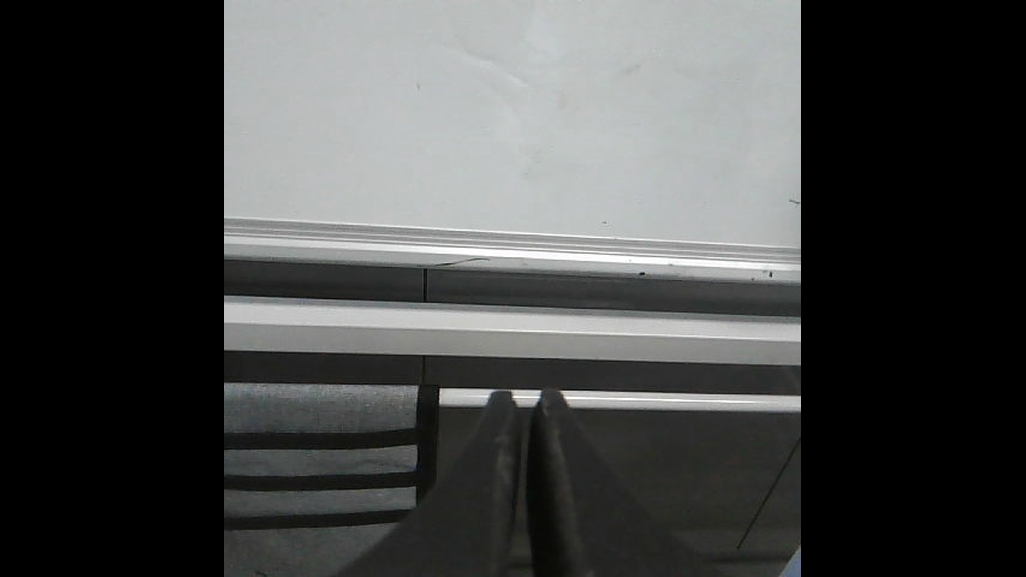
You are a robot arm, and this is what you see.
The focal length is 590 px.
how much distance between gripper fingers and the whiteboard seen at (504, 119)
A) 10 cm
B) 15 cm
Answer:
B) 15 cm
